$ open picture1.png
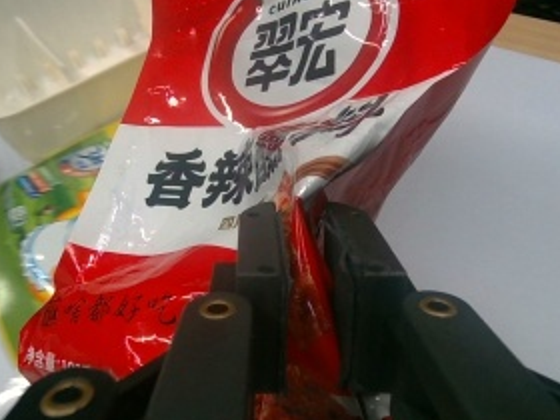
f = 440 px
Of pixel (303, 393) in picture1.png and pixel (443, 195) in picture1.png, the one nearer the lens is pixel (303, 393) in picture1.png.
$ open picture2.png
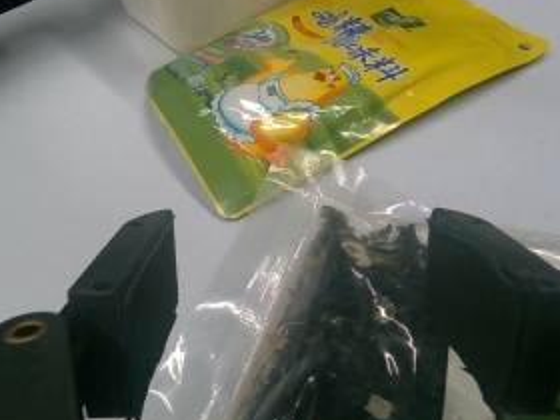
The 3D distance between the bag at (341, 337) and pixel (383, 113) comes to 13 cm.
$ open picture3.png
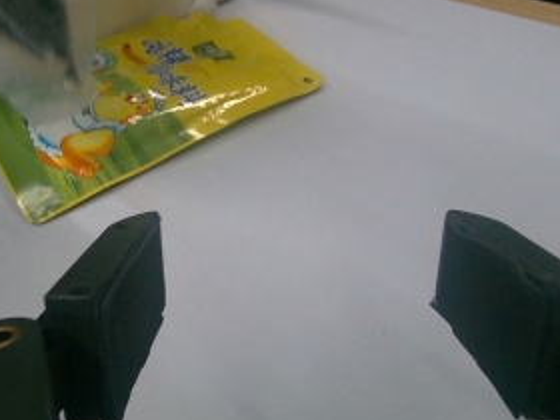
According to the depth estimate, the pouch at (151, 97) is 26 cm from the camera.
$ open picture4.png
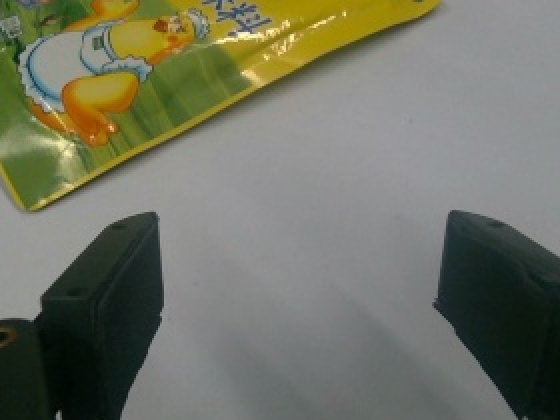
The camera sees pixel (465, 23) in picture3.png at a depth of 36 cm.
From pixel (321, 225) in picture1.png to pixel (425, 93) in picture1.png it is 5 cm.
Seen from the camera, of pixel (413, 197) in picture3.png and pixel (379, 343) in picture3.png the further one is pixel (413, 197) in picture3.png.
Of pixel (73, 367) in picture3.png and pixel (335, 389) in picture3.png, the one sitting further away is pixel (335, 389) in picture3.png.
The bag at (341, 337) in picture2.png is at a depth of 13 cm.
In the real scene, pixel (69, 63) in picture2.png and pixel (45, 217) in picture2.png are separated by 17 cm, point to point.
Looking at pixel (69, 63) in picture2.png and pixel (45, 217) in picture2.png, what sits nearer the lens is pixel (45, 217) in picture2.png.
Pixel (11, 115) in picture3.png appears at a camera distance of 25 cm.
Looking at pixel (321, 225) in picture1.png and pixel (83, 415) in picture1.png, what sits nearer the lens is pixel (83, 415) in picture1.png.
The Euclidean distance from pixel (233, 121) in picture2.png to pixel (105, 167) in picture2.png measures 8 cm.
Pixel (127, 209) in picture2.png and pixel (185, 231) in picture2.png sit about 4 cm from each other.
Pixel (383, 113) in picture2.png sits 22 cm from the camera.
